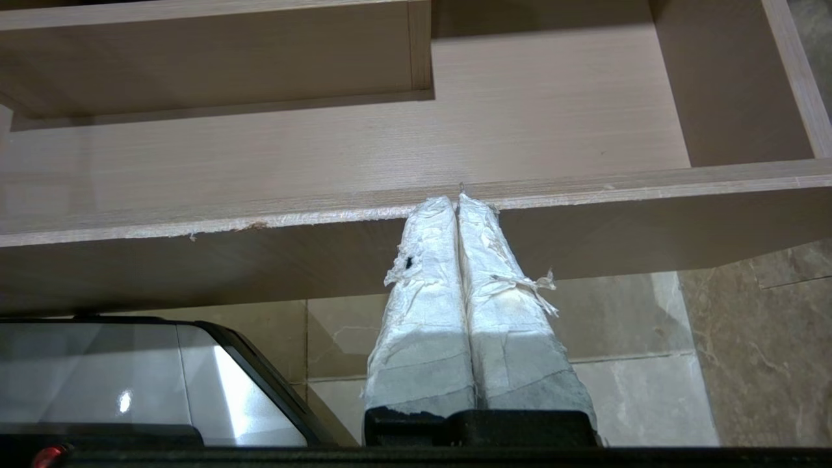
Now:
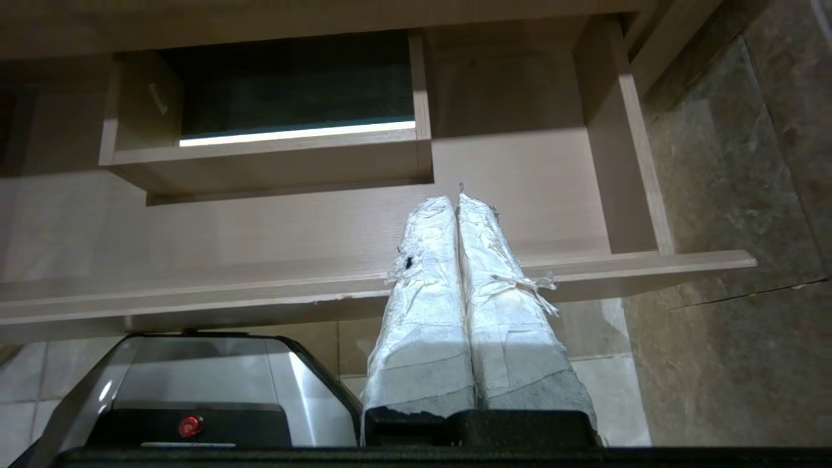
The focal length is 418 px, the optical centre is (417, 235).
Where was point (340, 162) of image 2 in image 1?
[290, 52]
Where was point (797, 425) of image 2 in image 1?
out of view
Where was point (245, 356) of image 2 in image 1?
[144, 351]
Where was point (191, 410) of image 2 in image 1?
[58, 435]
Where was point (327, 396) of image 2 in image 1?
[270, 412]
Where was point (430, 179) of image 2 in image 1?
[429, 94]
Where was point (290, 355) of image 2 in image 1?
[215, 350]
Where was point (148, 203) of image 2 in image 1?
[14, 127]
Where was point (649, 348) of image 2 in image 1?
[725, 342]
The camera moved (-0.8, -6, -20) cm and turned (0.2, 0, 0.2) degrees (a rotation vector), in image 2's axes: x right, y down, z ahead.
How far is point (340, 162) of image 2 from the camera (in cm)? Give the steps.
In image 1: (290, 52)
Lens distortion: small
Without the rotation = (290, 52) rotated by (-0.2, 0, -0.2) degrees = (290, 54)
Disparity in y = 54 - 162 = -108 px
Pixels from centre = 54 - 235 = -181 px
Depth = (focal length * move down - pixels from centre * move ahead) / disparity = (418 * (-6) - (-181) * (-20)) / (-108) = (-2508 - 3620) / (-108) = -6128 / (-108) = 56.7 cm
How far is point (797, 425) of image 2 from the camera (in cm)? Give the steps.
In image 1: out of view, so can't triangulate
Estimated depth ≈ 44.7 cm
